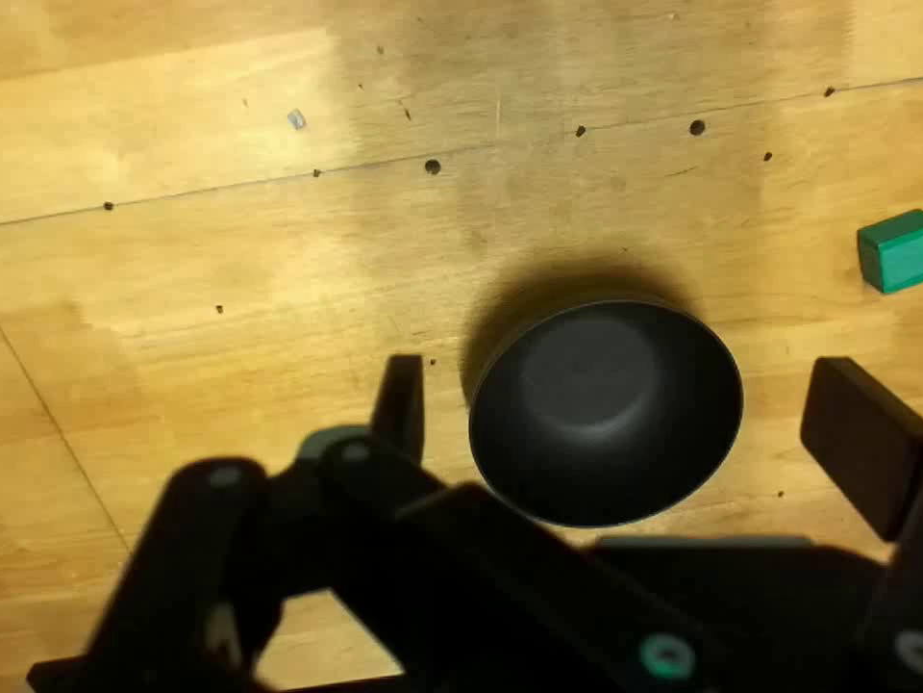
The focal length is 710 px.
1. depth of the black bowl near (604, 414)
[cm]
It's about 49.9 cm away.
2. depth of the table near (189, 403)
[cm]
It's about 48.4 cm away.
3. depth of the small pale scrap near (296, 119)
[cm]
It's about 40.5 cm away.
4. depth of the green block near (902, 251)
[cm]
It's about 42.6 cm away.
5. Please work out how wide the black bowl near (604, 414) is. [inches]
Close to 6.8 in.
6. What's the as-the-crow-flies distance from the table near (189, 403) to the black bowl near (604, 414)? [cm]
That's roughly 28.7 cm.
